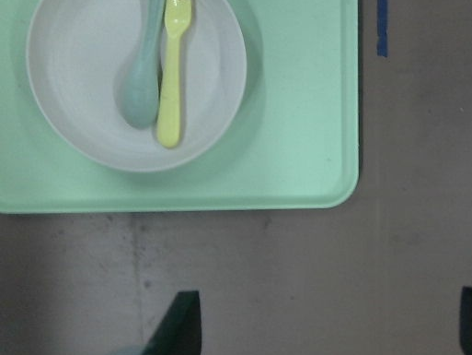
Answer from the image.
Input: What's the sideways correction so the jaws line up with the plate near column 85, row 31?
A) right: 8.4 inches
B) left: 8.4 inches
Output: B
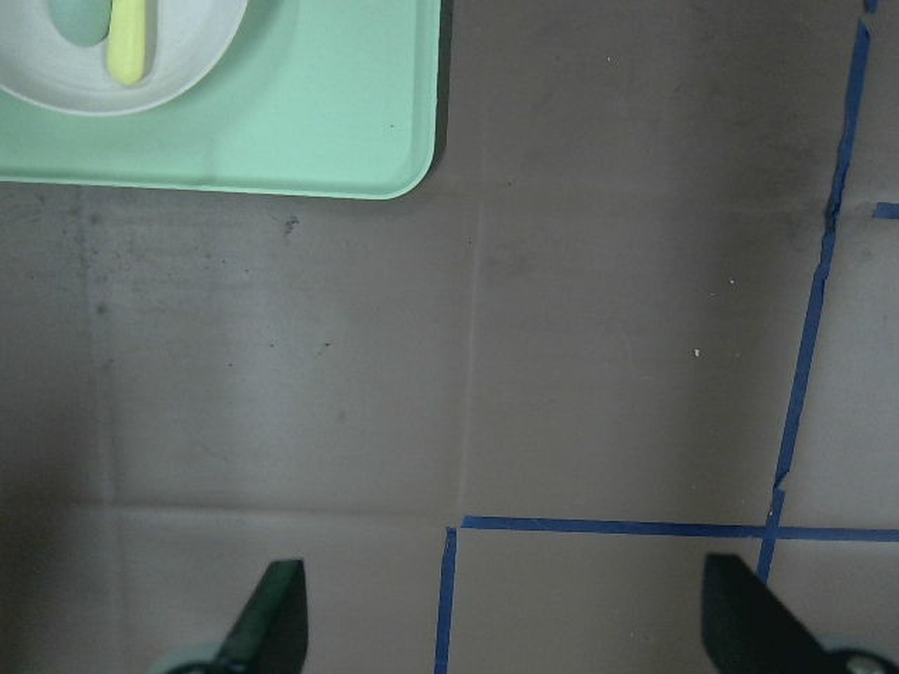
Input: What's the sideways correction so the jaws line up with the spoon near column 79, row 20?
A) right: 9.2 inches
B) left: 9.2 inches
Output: B
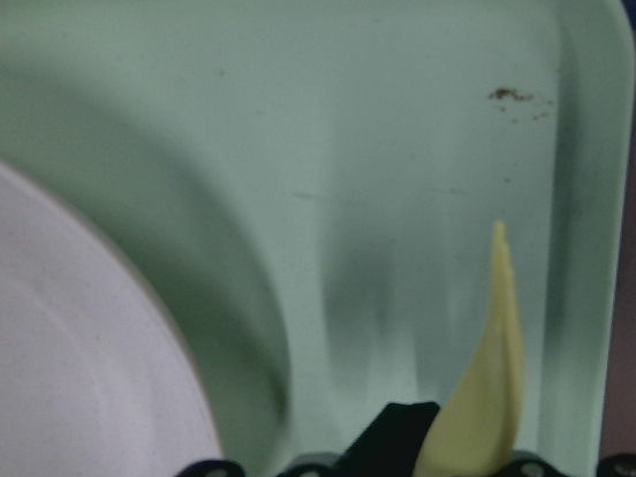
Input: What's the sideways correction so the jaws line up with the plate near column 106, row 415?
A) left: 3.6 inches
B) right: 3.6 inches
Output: A
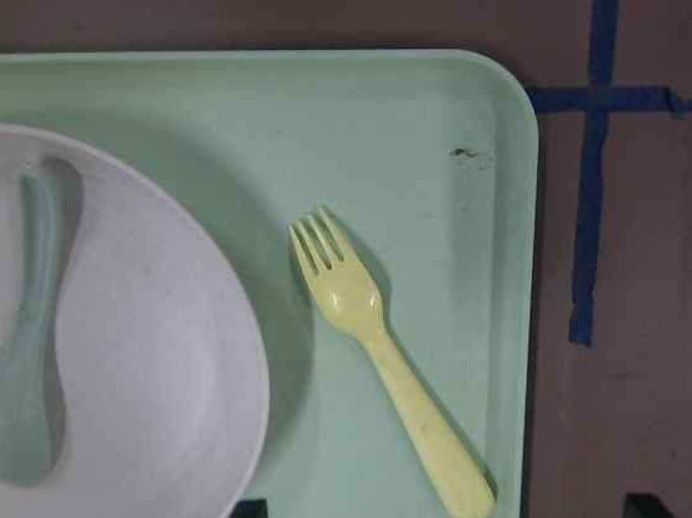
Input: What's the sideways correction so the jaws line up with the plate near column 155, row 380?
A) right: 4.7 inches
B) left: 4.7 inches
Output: B
